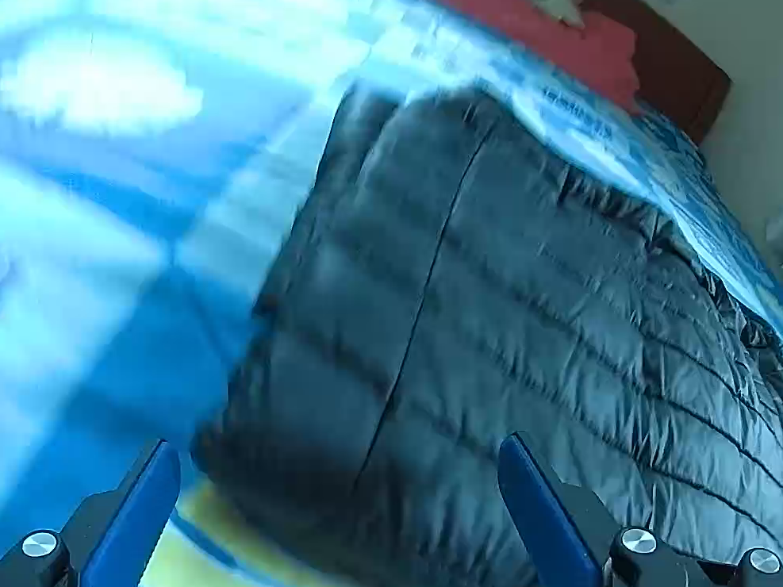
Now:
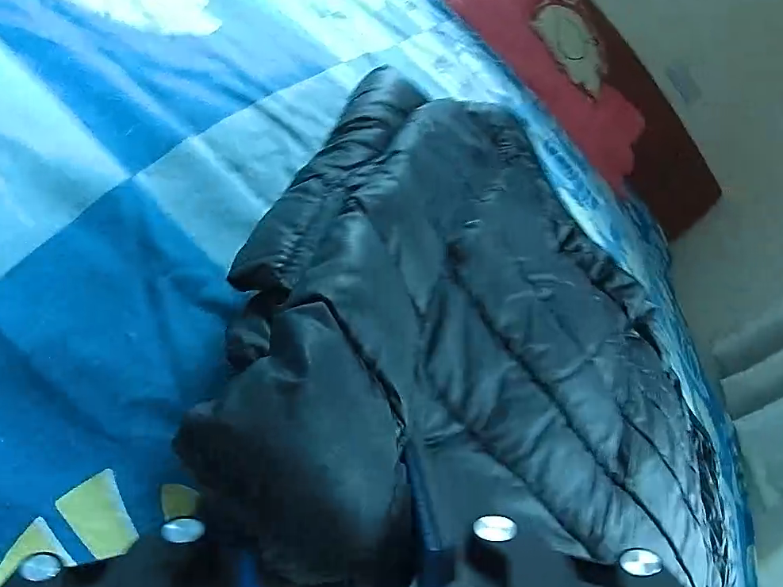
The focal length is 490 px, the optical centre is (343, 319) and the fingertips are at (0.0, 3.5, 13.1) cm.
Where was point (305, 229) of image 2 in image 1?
[298, 260]
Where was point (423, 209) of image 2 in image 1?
[395, 216]
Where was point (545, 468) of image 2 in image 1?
[580, 395]
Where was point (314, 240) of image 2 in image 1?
[301, 270]
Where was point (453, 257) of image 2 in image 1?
[448, 242]
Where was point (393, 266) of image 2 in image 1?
[368, 275]
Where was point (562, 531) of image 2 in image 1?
[610, 449]
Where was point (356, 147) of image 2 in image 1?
[335, 177]
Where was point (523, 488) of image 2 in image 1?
[569, 415]
